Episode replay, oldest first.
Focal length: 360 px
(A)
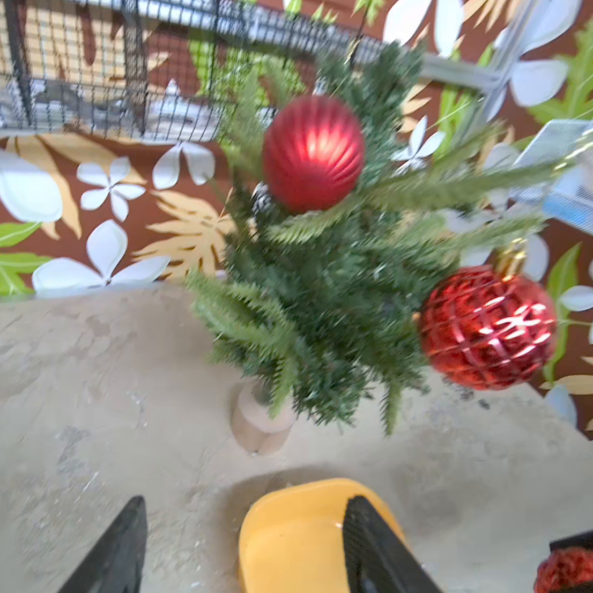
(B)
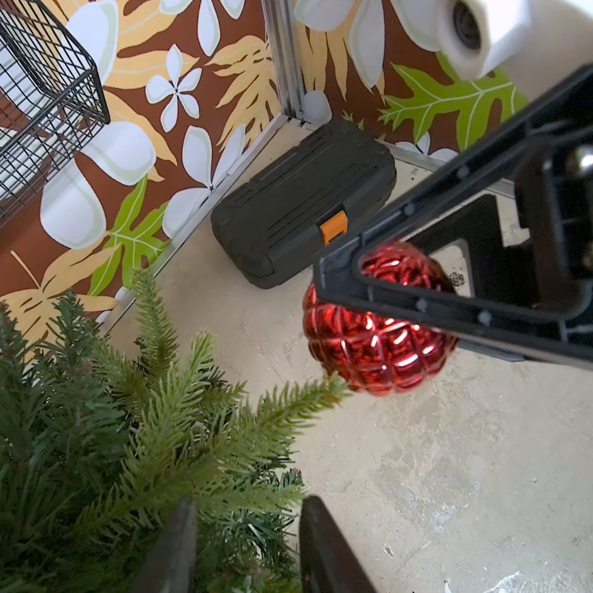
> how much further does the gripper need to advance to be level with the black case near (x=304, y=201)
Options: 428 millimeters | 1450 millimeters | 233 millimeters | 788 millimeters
428 millimeters
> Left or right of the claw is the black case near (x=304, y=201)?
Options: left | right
right
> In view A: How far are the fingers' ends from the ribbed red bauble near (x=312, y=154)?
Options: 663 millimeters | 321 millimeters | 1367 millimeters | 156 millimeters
156 millimeters
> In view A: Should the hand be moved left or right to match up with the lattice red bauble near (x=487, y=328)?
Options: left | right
right
